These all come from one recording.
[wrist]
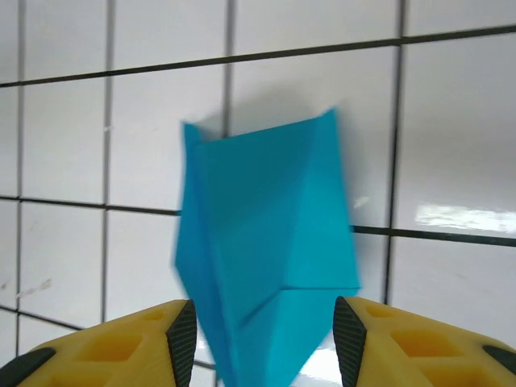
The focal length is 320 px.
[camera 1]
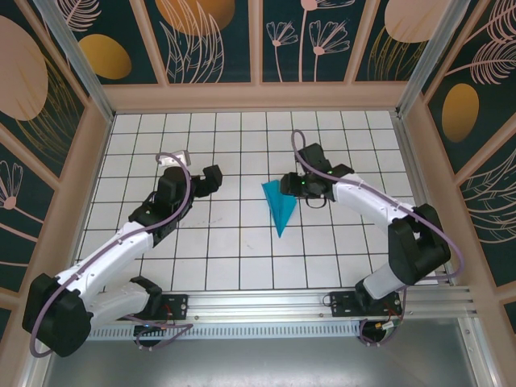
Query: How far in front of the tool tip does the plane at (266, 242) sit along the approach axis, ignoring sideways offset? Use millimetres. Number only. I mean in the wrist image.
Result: 84
